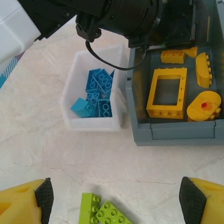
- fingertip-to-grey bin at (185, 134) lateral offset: 11cm right.
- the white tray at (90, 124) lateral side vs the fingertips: Left.
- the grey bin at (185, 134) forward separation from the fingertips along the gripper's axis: 19cm.
